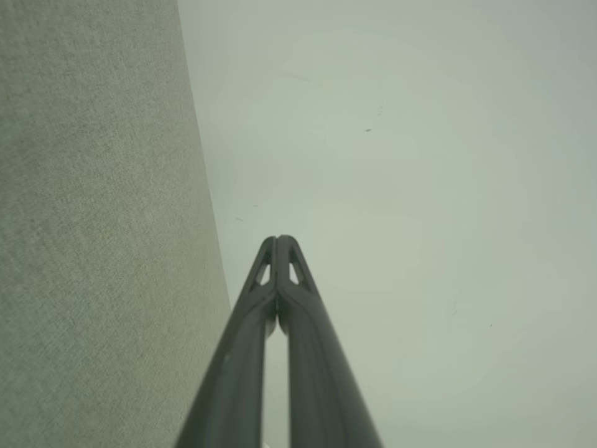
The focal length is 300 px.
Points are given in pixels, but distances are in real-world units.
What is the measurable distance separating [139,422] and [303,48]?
0.48 meters

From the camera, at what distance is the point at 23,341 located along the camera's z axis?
136 mm

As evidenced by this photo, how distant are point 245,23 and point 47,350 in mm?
446

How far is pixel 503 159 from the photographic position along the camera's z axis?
1.569 feet

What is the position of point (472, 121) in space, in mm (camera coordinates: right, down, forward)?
(254, -150, 461)

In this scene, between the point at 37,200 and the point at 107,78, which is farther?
the point at 107,78

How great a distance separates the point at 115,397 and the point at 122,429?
3.3cm

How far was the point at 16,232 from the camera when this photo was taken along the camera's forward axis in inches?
5.30

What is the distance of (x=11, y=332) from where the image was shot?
13.0 cm

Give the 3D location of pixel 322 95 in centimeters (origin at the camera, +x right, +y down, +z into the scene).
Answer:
(3.5, -19.0, 45.7)

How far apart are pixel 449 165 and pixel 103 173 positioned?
472mm

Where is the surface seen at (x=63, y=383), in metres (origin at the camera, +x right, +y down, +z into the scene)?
(-0.141, 0.096, 0.161)

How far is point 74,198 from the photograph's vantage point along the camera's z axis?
175 mm

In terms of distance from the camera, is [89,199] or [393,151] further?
[393,151]

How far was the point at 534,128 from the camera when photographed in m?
0.46

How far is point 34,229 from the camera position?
0.477ft

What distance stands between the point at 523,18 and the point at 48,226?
1.833 feet

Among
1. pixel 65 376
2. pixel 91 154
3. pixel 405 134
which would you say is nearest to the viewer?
pixel 65 376

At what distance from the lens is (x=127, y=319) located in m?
0.23

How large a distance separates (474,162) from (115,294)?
0.51m

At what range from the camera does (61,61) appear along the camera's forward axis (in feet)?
0.55

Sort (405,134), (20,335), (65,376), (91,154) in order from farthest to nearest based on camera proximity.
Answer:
1. (405,134)
2. (91,154)
3. (65,376)
4. (20,335)

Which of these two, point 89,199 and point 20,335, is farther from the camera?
point 89,199
